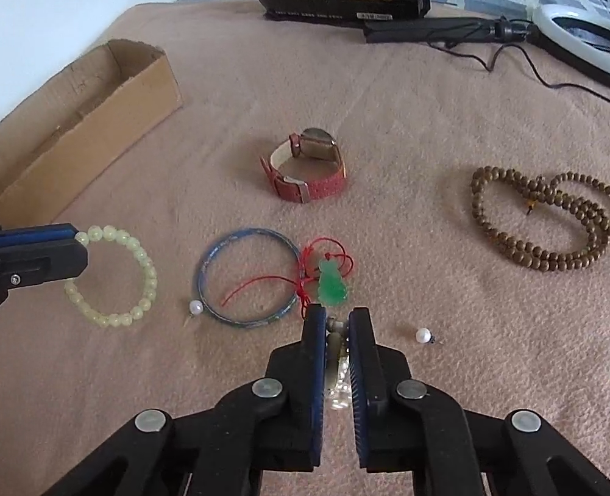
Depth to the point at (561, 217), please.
22.3 centimetres.

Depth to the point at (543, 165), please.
25.2 centimetres.

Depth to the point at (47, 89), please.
35.9 centimetres.

